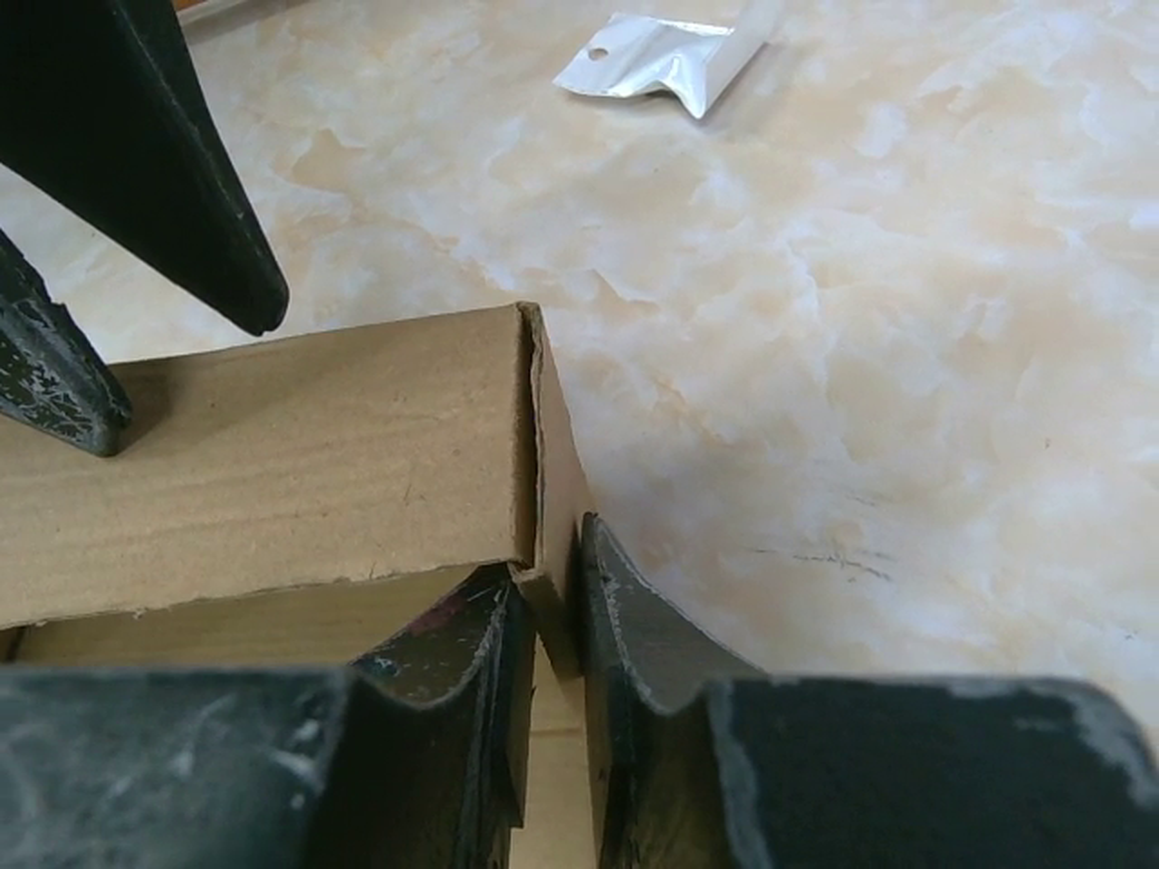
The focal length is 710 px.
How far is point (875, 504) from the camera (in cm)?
18.4
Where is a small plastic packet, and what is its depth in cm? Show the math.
Location: (641, 55)
Opposite edges: (558, 75), (752, 57)
Span in the image = √((752 − 558)² + (75 − 57)²) = 195 px
Actual span ≈ 7.4 cm
Distance from the camera = focal length × actual span ÷ span in the image = 710 × 7.4 ÷ 195 = 26.9 cm
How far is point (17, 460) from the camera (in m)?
0.12
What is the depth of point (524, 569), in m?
0.10
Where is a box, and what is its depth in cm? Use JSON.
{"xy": [308, 487], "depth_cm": 11.1}
